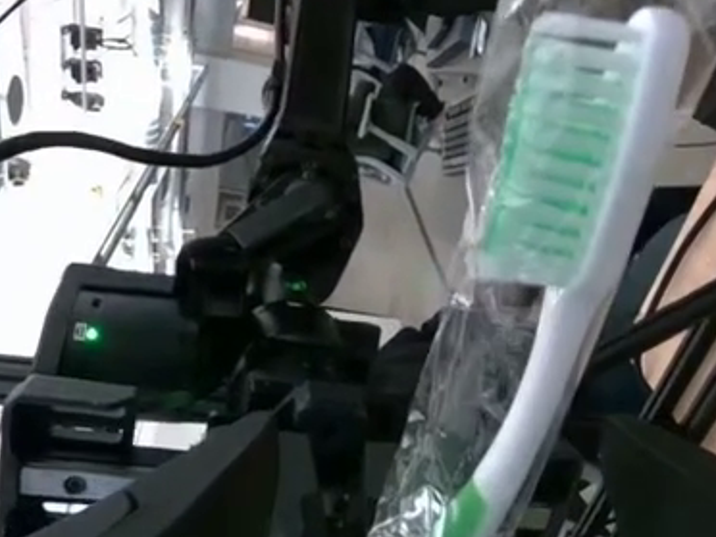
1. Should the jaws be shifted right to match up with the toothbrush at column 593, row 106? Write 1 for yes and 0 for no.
1
